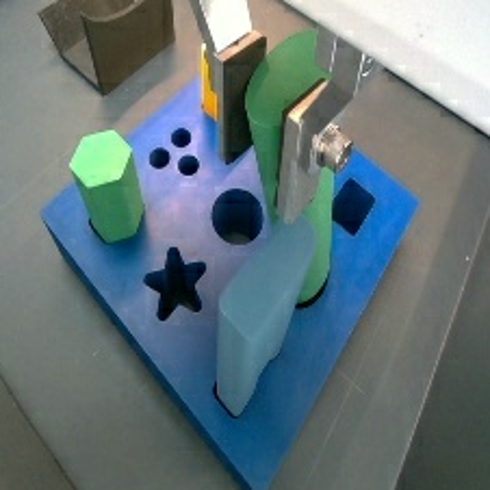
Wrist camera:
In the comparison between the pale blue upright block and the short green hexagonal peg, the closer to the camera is the pale blue upright block.
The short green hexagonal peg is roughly 3.8 cm across.
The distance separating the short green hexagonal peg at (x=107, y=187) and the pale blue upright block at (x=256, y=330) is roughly 13.4 cm.
